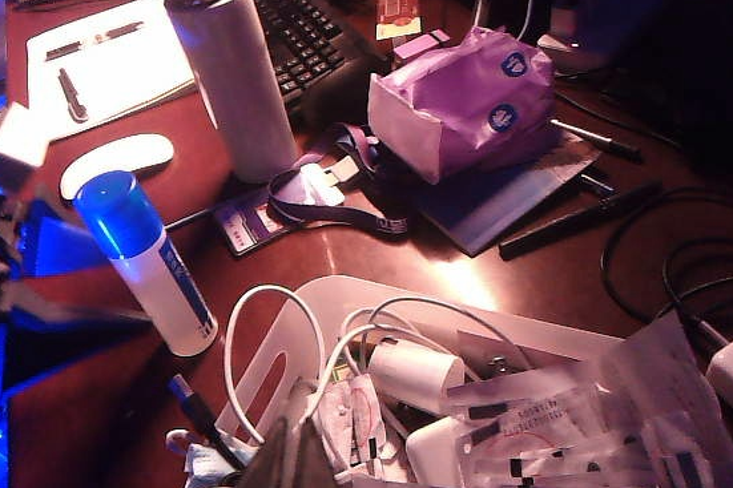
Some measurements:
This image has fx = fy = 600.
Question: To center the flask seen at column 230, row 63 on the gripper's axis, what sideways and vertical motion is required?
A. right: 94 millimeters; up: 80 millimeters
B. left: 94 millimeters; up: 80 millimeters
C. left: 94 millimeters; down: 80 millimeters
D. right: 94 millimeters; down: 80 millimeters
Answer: C

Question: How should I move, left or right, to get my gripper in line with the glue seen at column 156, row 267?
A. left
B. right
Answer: A

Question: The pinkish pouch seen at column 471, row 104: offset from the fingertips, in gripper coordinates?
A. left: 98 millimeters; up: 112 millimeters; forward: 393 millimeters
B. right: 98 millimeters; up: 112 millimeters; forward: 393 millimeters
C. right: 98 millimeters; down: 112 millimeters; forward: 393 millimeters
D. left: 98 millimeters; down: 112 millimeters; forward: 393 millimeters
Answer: C

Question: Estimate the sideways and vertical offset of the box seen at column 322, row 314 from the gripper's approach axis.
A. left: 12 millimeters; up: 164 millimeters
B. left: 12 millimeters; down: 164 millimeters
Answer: B

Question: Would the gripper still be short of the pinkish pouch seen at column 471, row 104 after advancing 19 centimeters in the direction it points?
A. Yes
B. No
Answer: A

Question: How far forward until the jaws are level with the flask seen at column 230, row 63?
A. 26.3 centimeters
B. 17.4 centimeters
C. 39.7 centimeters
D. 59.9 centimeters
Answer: C

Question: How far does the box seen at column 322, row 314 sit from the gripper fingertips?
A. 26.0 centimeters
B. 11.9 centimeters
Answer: A

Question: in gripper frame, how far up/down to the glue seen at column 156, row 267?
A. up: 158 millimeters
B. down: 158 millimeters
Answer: B

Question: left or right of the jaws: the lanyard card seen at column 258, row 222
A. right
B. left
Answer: B

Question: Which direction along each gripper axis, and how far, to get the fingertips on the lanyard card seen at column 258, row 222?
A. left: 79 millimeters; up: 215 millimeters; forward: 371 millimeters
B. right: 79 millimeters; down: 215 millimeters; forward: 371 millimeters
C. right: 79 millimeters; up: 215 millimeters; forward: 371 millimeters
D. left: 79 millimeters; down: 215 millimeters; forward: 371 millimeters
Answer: D

